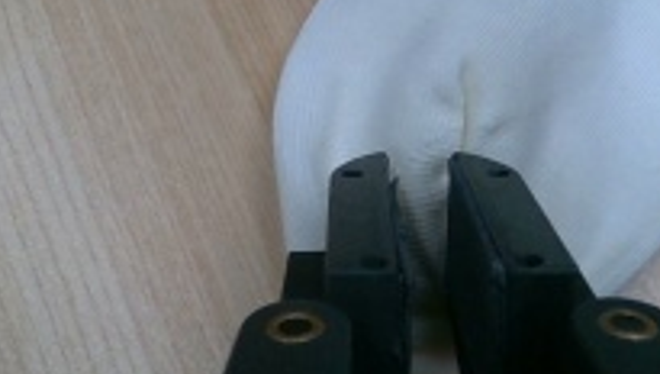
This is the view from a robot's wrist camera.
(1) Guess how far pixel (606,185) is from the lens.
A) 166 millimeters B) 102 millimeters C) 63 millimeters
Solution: B)
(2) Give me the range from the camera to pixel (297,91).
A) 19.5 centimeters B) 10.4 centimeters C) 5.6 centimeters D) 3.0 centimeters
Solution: B)
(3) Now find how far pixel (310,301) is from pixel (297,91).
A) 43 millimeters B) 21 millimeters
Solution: A)
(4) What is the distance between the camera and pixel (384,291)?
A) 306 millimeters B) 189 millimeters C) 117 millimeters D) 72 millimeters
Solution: D)
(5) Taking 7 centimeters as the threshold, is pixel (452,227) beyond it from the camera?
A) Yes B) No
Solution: A)
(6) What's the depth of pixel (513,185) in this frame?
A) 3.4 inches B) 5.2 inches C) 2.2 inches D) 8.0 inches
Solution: A)
